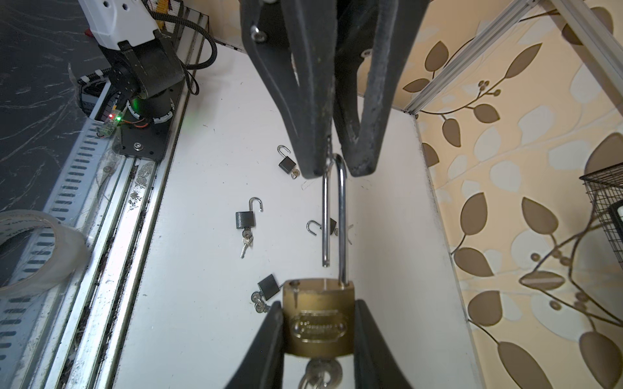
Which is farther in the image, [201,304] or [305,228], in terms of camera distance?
[305,228]

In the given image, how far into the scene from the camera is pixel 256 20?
96 mm

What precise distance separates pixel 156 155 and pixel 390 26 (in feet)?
1.442

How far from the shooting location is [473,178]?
24.61 inches

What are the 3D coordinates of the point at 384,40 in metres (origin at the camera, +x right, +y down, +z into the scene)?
(0.024, -0.051, 0.080)

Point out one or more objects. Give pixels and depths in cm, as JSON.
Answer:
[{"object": "brass padlock", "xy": [318, 323], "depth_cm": 8.2}]

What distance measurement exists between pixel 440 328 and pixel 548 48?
2.197ft

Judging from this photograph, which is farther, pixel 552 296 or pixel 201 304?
pixel 552 296

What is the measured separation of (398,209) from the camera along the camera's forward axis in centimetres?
60.6

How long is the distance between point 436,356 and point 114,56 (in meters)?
0.767

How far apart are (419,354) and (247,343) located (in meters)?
0.364

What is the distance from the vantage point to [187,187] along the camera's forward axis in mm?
398

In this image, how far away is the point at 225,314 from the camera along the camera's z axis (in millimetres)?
352

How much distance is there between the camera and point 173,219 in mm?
370

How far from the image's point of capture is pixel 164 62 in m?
0.336

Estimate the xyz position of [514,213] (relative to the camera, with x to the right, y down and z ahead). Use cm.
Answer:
(46.8, 5.5, 52.7)

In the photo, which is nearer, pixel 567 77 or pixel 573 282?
pixel 573 282

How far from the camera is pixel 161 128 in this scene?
1.329ft
